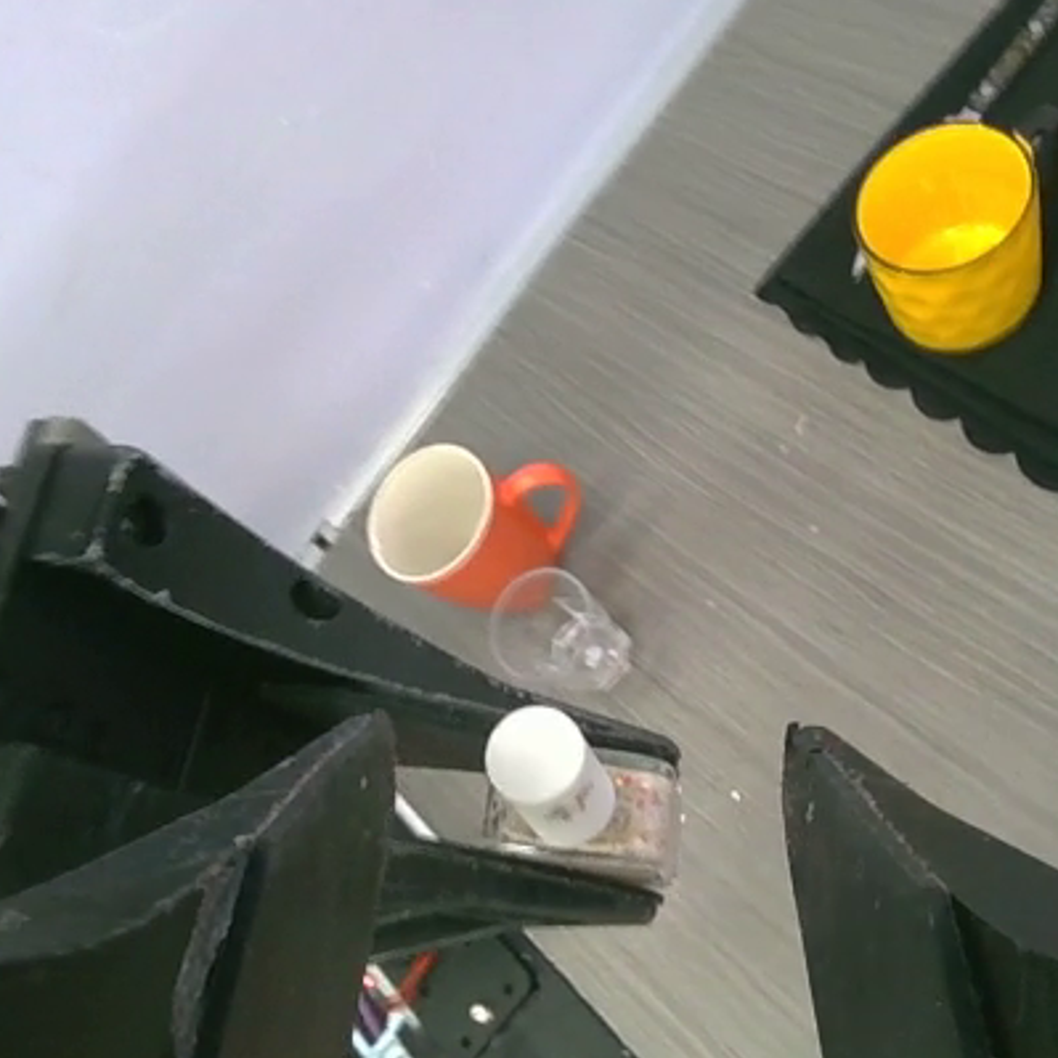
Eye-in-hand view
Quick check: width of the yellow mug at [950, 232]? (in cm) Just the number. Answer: 9
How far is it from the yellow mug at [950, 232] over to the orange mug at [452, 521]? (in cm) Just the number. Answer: 33
